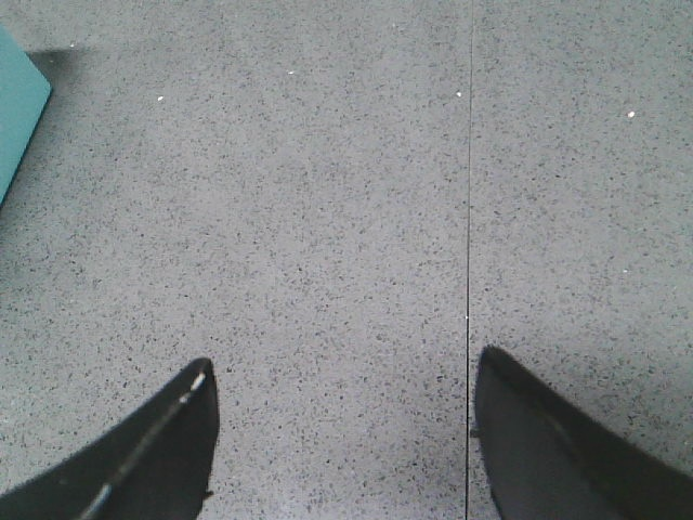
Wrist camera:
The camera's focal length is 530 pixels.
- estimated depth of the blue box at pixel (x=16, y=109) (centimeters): 48.2
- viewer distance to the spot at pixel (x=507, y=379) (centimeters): 9.7
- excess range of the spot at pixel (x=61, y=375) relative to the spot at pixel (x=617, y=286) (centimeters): 5.6
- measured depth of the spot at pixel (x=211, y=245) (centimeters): 41.1
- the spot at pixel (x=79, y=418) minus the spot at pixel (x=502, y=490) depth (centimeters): 27.1
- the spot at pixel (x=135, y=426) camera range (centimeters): 8.5
